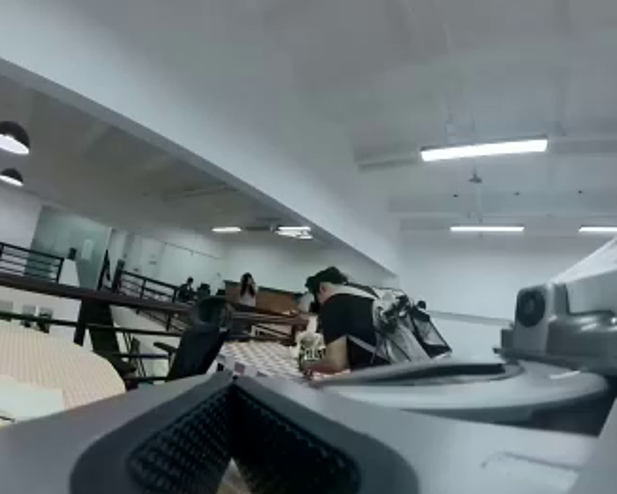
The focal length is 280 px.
viewer distance to the open notebook seen at (16,398) ... 0.5 m.
farthest of the surface at (180,106) and the surface at (279,70) ... The surface at (279,70).
the surface at (396,6) camera range ... 2.3 m.
the surface at (74,123)/the surface at (260,55) closer to camera ... The surface at (260,55).
